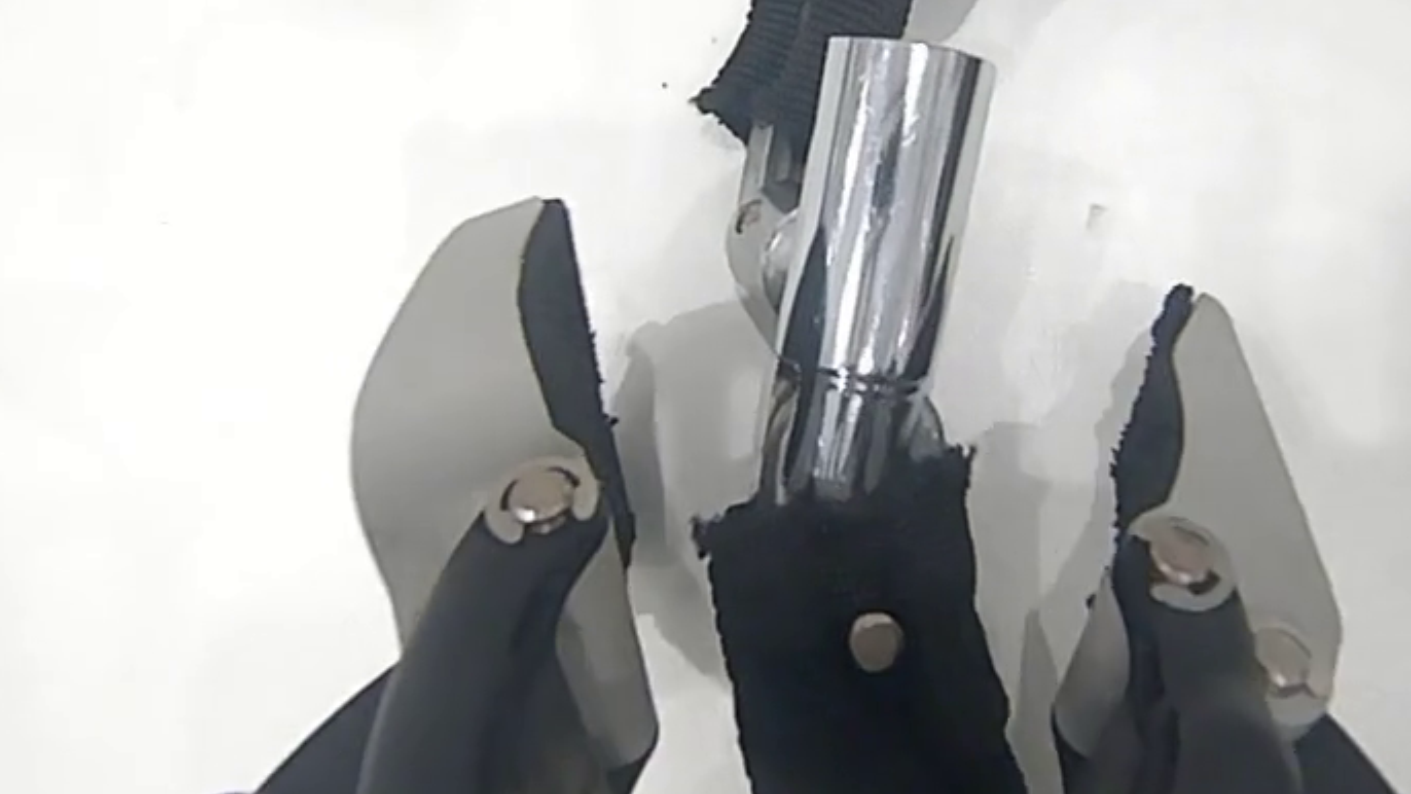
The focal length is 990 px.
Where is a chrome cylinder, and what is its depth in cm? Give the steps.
Location: (901, 112)
Opposite edges: (842, 498), (906, 42)
Span in pixels = sqrt((906 - 842)^2 + (498 - 42)^2) = 460 px
Real span: about 4.9 cm
Depth = focal length * real span / span in pixels = 990 * 4.9 / 460 = 10.5 cm
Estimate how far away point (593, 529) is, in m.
0.085
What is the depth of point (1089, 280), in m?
0.132
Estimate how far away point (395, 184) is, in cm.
15.2
